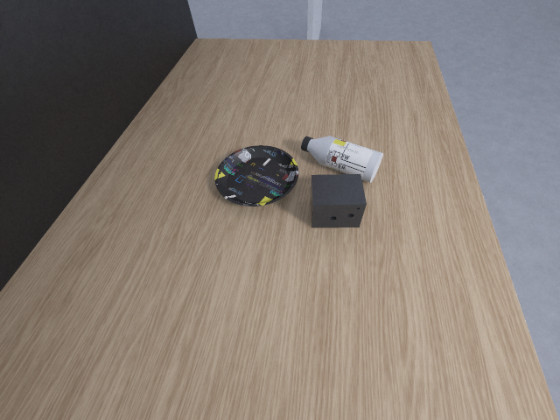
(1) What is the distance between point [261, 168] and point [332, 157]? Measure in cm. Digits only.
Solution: 15
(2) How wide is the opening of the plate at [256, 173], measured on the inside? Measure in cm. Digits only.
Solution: 15
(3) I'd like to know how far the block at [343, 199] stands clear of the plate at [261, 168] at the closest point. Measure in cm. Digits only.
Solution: 3
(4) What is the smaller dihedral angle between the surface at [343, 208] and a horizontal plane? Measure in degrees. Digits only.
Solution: 88
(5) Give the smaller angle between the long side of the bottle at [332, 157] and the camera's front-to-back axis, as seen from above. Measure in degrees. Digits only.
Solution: 54
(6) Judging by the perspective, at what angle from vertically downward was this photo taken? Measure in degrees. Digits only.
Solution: 37
